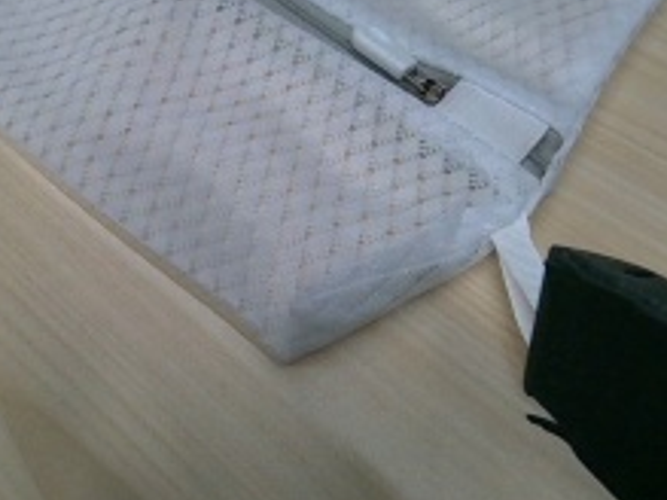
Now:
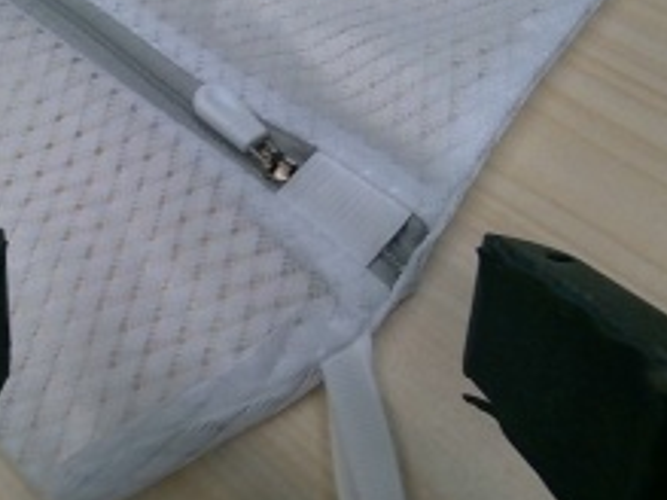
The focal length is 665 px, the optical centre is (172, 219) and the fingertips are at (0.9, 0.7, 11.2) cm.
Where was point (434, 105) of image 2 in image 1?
[551, 51]
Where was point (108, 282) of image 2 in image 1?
[292, 174]
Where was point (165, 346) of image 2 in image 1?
[353, 222]
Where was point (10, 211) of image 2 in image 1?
[196, 117]
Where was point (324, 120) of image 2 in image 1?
[463, 57]
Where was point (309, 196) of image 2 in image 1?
[463, 111]
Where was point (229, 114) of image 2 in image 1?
[386, 47]
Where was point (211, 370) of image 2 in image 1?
[397, 240]
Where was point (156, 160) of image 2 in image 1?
[323, 81]
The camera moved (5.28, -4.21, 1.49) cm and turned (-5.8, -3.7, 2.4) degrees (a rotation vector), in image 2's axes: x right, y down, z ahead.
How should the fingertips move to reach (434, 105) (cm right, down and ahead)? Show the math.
In image 1: (551, 51)
Lens distortion: small
Corrected for the turn = (551, 51) rotated by (5.8, 3.7, -2.4) degrees = (615, -49)
Parallax in x = 615 - 434 = 181 px
Pixels from centre = 615 - 172 = 443 px
Depth = (focal length * move right - pixels from centre * move ahead) / parallax = (665 * 5.28 - 443 * 1.49) / 181 = (3511.2 - 660.07) / 181 = 2851.13 / 181 = 15.8 cm
Right of the camera = (x - centre x) * depth / focal length = (434 - 172) * 15.8 / 665 = 6.2 cm
Down from the camera = (y - centre y) * depth / focal length = (105 - 219) * 15.8 / 665 = -2.7 cm
From the fingertips = (right, down, depth) - fingertips = (6.2, -2.7, 15.8) - (0.9, 0.7, 11.2) = (5.3, -3.4, 4.6) cm
Between the fingers? no
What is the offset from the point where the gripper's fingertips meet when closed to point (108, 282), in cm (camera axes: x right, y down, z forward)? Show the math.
In image 1: (292, 174)
Lens distortion: small
Corrected for the turn = (292, 174) rotated by (5.8, 3.7, -2.4) degrees = (335, 98)
Parallax in x = 335 - 108 = 227 px
Pixels from centre = 335 - 172 = 163 px
Depth = (focal length * move right - pixels from centre * move ahead) / parallax = (665 * 5.28 - 163 * 1.49) / 227 = (3511.2 - 242.87) / 227 = 3268.33 / 227 = 14.4 cm
Right of the camera = (x - centre x) * depth / focal length = (108 - 172) * 14.4 / 665 = -1.4 cm
Down from the camera = (y - centre y) * depth / focal length = (282 - 219) * 14.4 / 665 = 1.4 cm
From the fingertips = (right, down, depth) - fingertips = (-1.4, 1.4, 14.4) - (0.9, 0.7, 11.2) = (-2.3, 0.7, 3.2) cm
Between the fingers? no
